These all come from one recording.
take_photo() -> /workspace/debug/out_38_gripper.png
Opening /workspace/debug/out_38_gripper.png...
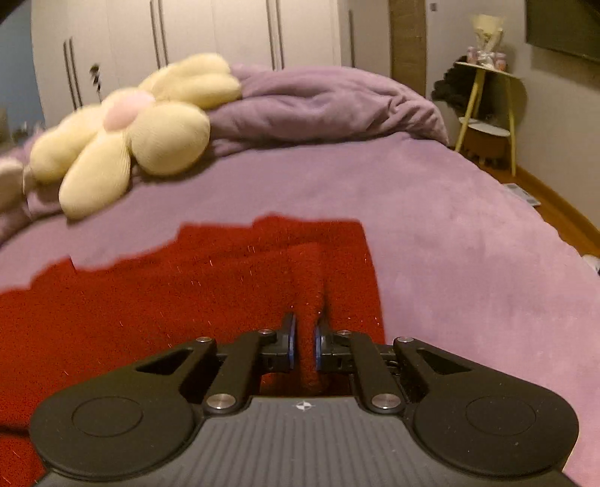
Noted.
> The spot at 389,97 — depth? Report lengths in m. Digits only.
0.486
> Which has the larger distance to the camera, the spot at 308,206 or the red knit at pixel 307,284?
spot at 308,206
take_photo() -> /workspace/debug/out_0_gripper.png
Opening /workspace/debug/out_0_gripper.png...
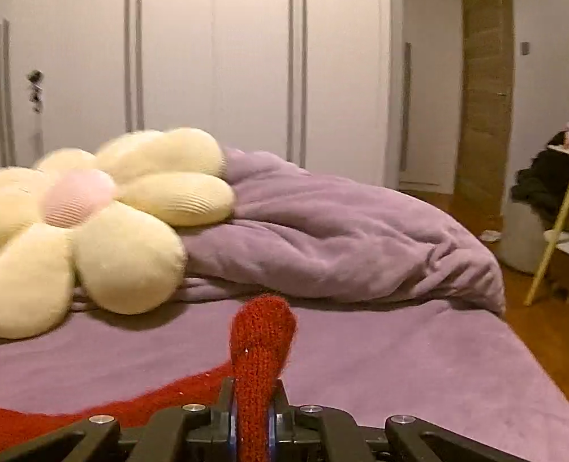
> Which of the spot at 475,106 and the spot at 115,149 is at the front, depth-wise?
spot at 115,149
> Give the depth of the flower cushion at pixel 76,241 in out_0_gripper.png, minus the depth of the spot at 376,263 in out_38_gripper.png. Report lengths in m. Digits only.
0.348
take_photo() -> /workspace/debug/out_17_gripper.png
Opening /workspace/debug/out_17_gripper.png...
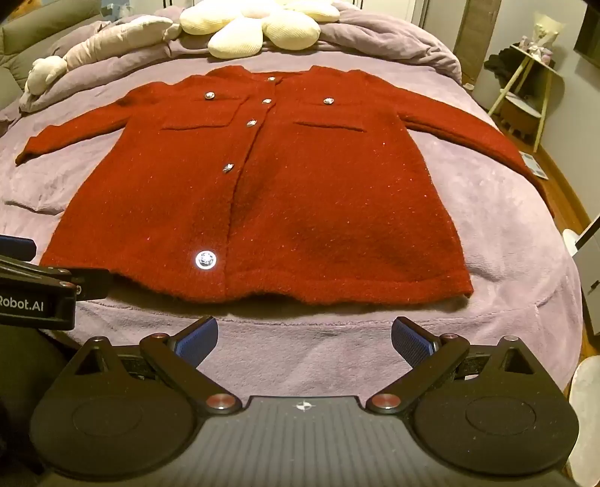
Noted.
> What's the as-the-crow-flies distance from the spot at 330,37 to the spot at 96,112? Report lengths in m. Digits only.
0.708
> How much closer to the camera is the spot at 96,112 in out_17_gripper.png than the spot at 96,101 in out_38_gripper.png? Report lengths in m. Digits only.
0.977
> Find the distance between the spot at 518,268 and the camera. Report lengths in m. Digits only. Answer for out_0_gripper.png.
1.996
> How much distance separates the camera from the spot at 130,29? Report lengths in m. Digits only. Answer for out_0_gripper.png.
1.871
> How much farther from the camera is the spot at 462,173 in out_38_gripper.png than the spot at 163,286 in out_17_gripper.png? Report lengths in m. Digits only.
0.141
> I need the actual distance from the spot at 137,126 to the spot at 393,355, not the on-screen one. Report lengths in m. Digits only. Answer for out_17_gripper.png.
0.488
